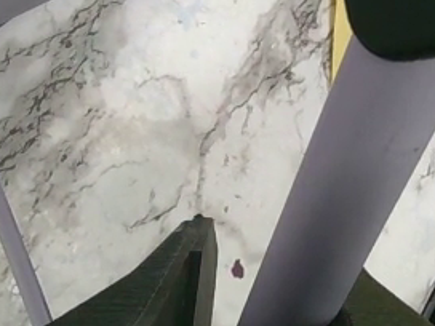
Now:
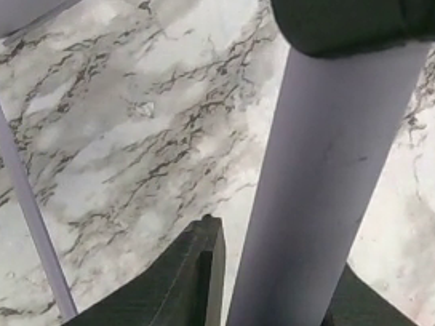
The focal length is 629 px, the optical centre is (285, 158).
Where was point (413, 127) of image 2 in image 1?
[290, 81]
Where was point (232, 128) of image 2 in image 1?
[87, 106]
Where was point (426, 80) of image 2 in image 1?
[299, 31]
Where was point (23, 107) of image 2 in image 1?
out of view
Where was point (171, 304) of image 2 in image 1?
on the gripper
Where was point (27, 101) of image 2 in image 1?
out of view
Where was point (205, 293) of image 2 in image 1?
on the gripper
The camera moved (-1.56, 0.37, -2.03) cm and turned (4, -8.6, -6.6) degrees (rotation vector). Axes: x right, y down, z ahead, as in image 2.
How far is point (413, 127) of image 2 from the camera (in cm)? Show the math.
Match in image 1: (290, 81)
Lens distortion: small
Without the rotation = (290, 81) rotated by (-4, 8.6, 6.6) degrees = (391, 131)
Parallax in x = 391 − 413 = -22 px
Pixels from centre = 391 − 285 = 106 px
Depth = (focal length × move right − pixels from centre × move ahead) / parallax = (629 × (-1.56) − 106 × (-2.03)) / (-22) = (-981.24 − (-215.18)) / (-22) = -766.06 / (-22) = 34.8 cm
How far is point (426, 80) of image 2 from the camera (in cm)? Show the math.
Match in image 1: (299, 31)
Lens distortion: small
Without the rotation = (299, 31) rotated by (-4, 8.6, 6.6) degrees = (406, 82)
Parallax in x = 406 − 426 = -20 px
Pixels from centre = 406 − 285 = 121 px
Depth = (focal length × move right − pixels from centre × move ahead) / parallax = (629 × (-1.56) − 121 × (-2.03)) / (-20) = (-981.24 − (-245.63)) / (-20) = -735.61 / (-20) = 36.8 cm
